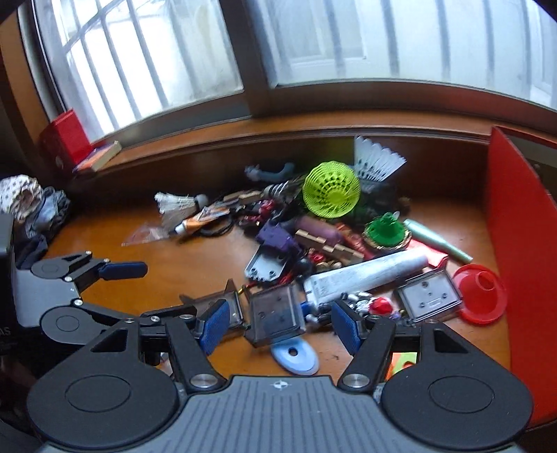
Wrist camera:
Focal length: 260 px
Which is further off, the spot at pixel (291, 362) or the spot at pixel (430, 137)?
The spot at pixel (430, 137)
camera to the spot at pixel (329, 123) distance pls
~33.5 cm
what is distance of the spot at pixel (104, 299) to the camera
~31.7 cm
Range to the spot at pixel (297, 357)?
~20.9 cm
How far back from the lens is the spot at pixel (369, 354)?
~6.8 cm
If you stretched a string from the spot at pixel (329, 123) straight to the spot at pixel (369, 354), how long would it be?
~33.6 cm
